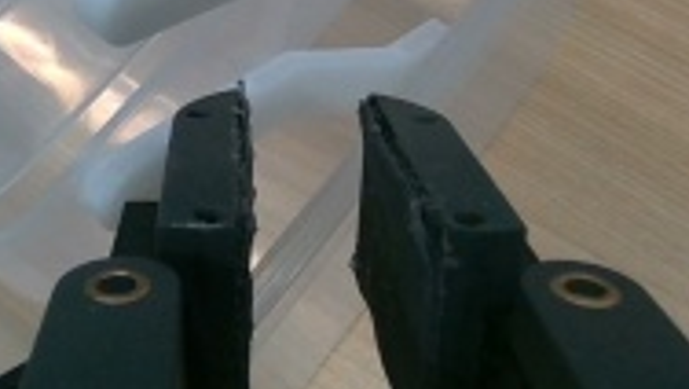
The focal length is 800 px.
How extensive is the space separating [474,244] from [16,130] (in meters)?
0.188

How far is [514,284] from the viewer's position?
0.248 ft

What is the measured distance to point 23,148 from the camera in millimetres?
223

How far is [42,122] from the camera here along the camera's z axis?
0.746ft

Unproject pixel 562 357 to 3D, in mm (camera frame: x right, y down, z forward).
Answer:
(16, 12, 65)

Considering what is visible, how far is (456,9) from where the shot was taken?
0.248m

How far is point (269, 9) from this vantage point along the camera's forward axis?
24.4 centimetres

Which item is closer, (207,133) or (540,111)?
(207,133)

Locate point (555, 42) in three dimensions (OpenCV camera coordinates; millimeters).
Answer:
(61, -45, 241)

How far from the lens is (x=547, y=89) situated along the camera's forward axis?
0.777ft

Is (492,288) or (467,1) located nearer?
(492,288)

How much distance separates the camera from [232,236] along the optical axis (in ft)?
0.246

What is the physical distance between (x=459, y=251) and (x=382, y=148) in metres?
0.021

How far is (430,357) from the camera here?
7.7 cm

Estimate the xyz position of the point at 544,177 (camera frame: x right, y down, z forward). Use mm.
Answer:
(53, -5, 226)

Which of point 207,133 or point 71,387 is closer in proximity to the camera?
point 71,387

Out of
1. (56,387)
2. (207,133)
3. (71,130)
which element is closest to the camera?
(56,387)

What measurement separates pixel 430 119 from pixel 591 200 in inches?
5.43

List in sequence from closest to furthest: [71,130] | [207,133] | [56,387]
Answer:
[56,387]
[207,133]
[71,130]

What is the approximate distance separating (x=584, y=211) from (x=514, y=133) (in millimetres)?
28

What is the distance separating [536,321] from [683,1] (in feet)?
0.685

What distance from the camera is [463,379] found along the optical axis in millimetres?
78

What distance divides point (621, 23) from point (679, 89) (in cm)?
2.6
